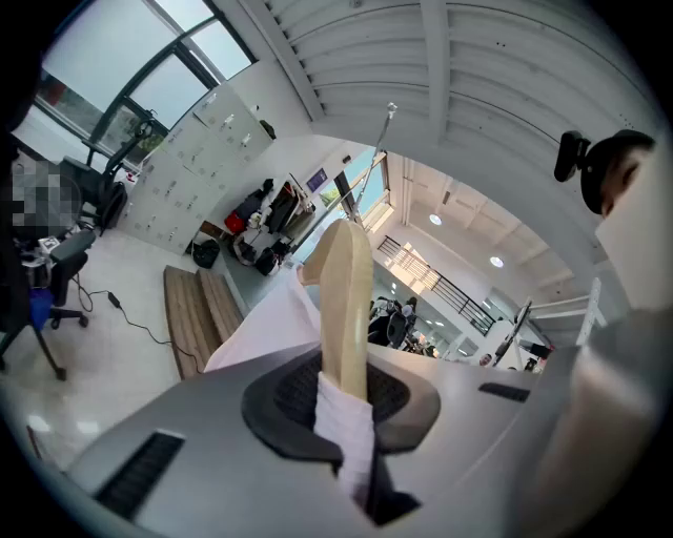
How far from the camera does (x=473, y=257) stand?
5.141 meters

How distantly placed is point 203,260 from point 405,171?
5.494 m

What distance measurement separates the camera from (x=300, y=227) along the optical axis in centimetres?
252.3

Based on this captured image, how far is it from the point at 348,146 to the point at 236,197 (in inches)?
84.73

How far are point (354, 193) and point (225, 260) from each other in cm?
353.2

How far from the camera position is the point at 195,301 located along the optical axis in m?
1.077

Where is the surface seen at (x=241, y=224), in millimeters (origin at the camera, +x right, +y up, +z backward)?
(-1206, 555, -1822)

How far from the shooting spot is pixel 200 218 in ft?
4.525

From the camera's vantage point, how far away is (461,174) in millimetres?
1088

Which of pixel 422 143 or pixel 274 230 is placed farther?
pixel 274 230

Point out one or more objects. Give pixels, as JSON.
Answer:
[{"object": "hanger", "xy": [344, 298]}]

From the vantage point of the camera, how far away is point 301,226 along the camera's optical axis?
99.77 inches

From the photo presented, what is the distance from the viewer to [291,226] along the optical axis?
246.0 centimetres

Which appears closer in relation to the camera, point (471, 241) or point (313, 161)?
point (313, 161)

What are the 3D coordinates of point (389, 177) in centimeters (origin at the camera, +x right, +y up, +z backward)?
(178.7, 303.2, -474.7)

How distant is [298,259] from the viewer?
399.9 centimetres

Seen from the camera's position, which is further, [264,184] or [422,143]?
[264,184]

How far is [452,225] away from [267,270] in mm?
6803
